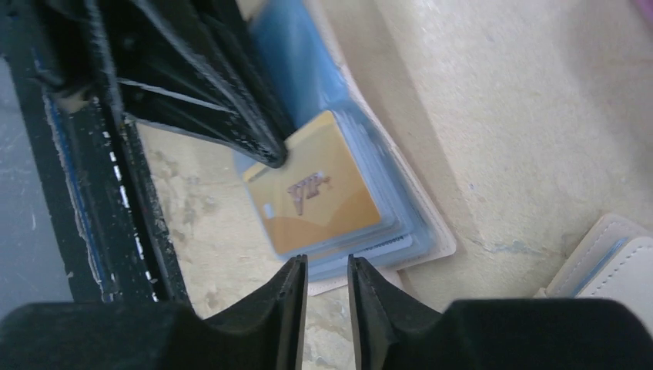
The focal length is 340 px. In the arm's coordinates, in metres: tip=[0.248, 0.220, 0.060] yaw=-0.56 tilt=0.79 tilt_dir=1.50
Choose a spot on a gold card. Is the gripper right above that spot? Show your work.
Gold card: pixel (311, 196)
Spot straight below the gripper: (367, 246)
Error right in the image ≈ -0.019 m
Error up in the image ≈ 0.031 m
Image right, in the arm's axes = (cos(yaw), sin(yaw)) = (cos(-0.56), sin(-0.56)) = (0.847, -0.531)
Image up, in the arm's axes = (-sin(yaw), cos(yaw)) = (0.531, 0.847)
Move = error right * image right + error up * image up = -0.019 * (0.847, -0.531) + 0.031 * (0.531, 0.847) = (0.000, 0.036) m
New position = tip + move = (0.248, 0.220) + (0.000, 0.036) = (0.248, 0.256) m
Distance to move = sqrt(0.000^2 + 0.036^2) = 0.036 m
Lined up (within 0.02 m)? 0.036 >= 0.02, so no
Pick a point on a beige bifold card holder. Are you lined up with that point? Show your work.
Beige bifold card holder: pixel (606, 271)
Spot straight below the gripper: (367, 246)
Error right in the image ≈ 0.103 m
Error up in the image ≈ 0.007 m, after correcting for the viewing angle (in raw pixels, the point is below the landing spot)
Image right, in the arm's axes = (cos(yaw), sin(yaw)) = (cos(-0.56), sin(-0.56)) = (0.847, -0.531)
Image up, in the arm's axes = (-sin(yaw), cos(yaw)) = (0.531, 0.847)
Move = error right * image right + error up * image up = 0.103 * (0.847, -0.531) + 0.007 * (0.531, 0.847) = (0.091, -0.049) m
New position = tip + move = (0.248, 0.220) + (0.091, -0.049) = (0.339, 0.171) m
Distance to move = sqrt(0.091^2 + (-0.049)^2) = 0.103 m
Lined up (within 0.02 m)? 0.103 >= 0.02, so no
